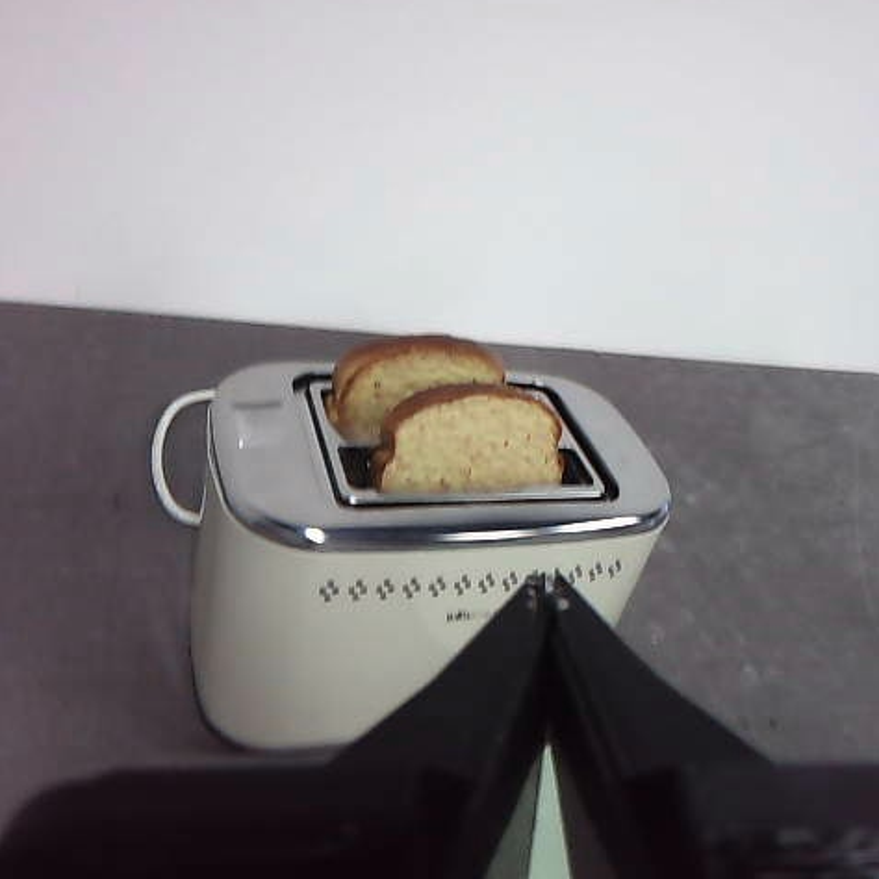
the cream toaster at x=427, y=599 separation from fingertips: 0.306 m
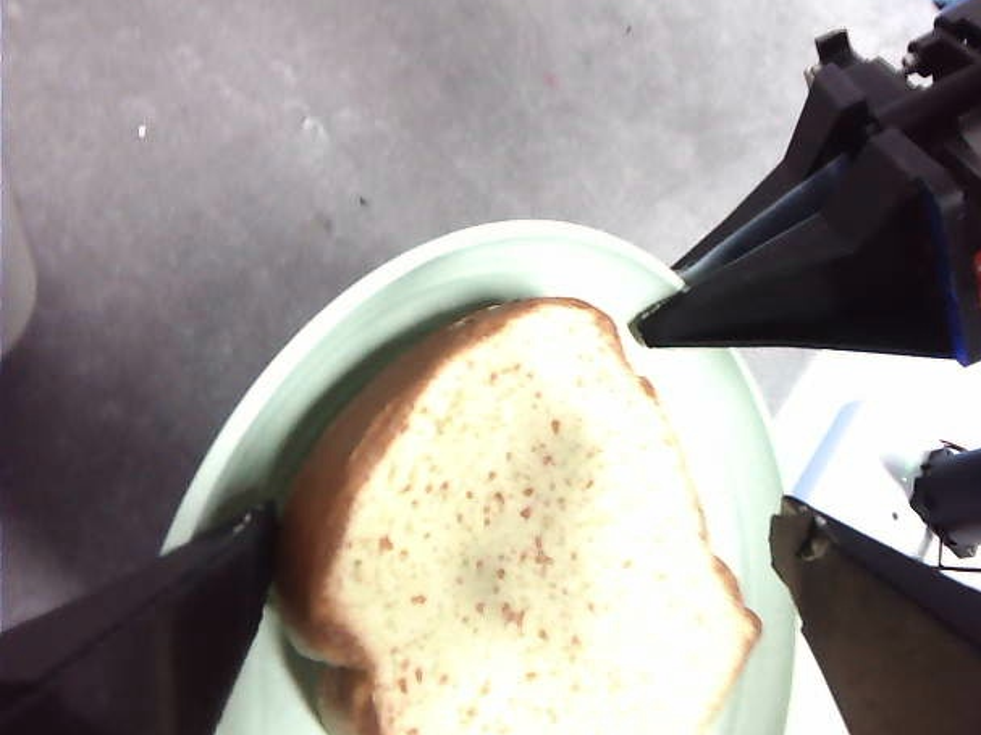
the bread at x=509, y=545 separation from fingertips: 0.011 m
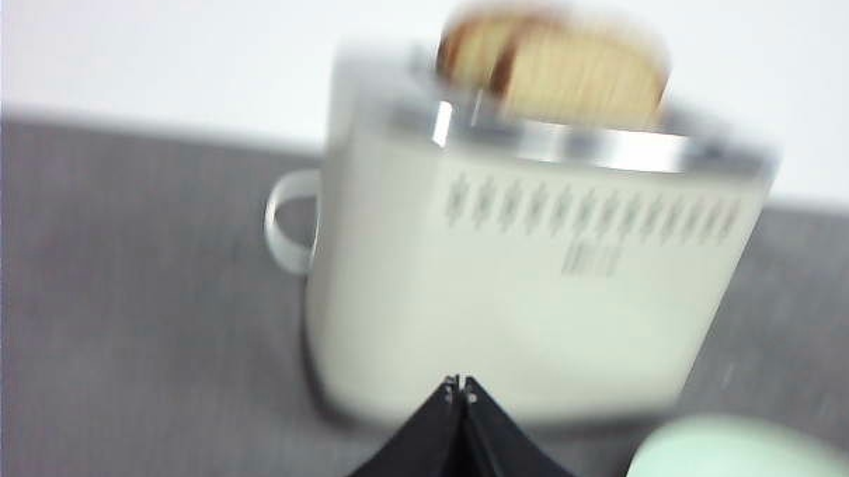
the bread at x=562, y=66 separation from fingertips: 0.245 m
